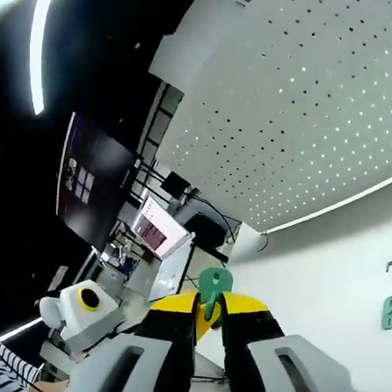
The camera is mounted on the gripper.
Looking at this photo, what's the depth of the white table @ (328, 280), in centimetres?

23.3 centimetres.

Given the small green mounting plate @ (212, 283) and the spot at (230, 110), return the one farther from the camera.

The spot at (230, 110).

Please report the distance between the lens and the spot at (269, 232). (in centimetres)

49.2 centimetres.

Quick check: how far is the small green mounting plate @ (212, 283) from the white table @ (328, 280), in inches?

10.0 inches.

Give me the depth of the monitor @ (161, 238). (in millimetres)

833 millimetres.

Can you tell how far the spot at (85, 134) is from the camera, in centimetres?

55.8 centimetres.

